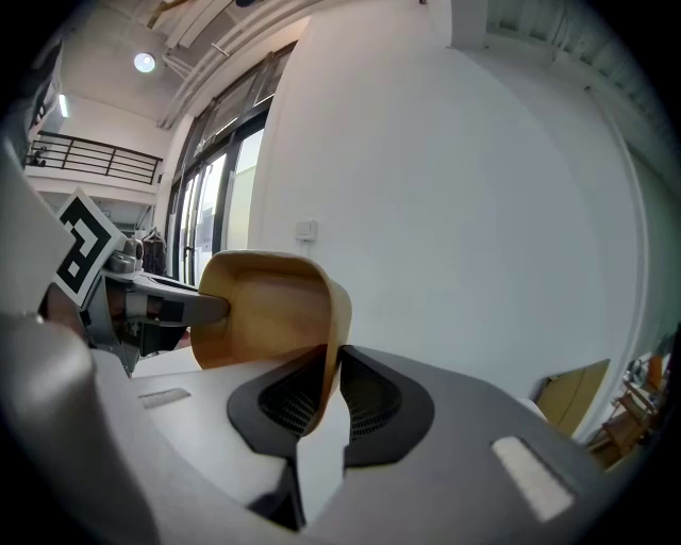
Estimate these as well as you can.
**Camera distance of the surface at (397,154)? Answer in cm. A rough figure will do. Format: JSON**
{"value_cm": 49}

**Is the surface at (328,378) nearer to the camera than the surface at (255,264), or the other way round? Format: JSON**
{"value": "surface at (328,378)"}

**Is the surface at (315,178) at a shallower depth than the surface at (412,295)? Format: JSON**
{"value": false}

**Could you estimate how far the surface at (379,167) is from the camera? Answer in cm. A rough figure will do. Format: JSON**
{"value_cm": 52}

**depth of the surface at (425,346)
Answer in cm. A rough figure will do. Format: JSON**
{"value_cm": 48}

